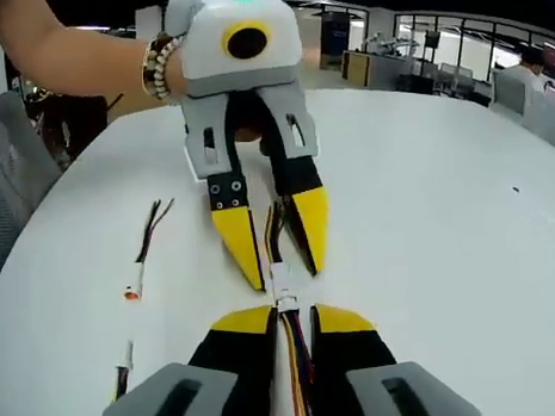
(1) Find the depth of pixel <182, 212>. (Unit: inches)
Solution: 7.8in
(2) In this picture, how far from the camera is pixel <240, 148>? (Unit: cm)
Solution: 29.4cm
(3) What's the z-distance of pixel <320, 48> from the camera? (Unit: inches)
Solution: 191.0in
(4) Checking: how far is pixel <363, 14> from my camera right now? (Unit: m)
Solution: 4.558m
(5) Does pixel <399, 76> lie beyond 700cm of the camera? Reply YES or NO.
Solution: NO
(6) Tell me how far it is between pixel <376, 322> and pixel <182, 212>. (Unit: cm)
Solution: 16.3cm
